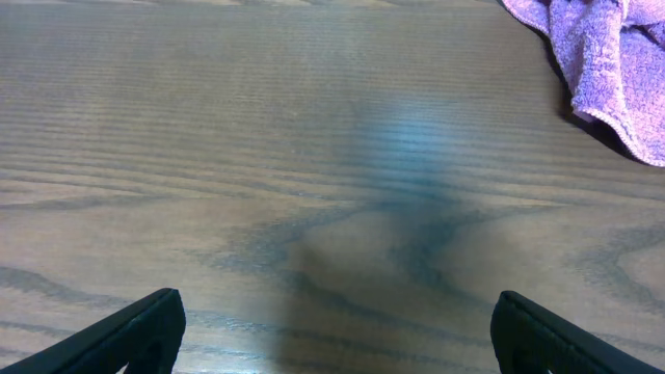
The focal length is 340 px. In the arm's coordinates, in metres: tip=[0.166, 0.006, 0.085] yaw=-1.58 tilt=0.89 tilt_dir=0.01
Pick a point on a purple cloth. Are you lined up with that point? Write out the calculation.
Purple cloth: pixel (606, 32)
Where the gripper would land, going straight down: (335, 325)
Offset right in the image ≈ 0.189 m
Offset up in the image ≈ 0.190 m
Image right, in the arm's axes = (cos(yaw), sin(yaw)) = (cos(-1.58), sin(-1.58)) = (-0.009, -1.000)
Image up, in the arm's axes = (-sin(yaw), cos(yaw)) = (1.000, -0.009)
Move = offset right * image right + offset up * image up = 0.189 * (-0.009, -1.000) + 0.190 * (1.000, -0.009) = (0.188, -0.191) m
Goal = tip + move = (0.166, 0.006) + (0.188, -0.191) = (0.354, -0.185) m
Length of the move = sqrt(0.188^2 + (-0.191)^2) = 0.268 m
Lined up (within 0.02 m)? 0.268 >= 0.02, so no
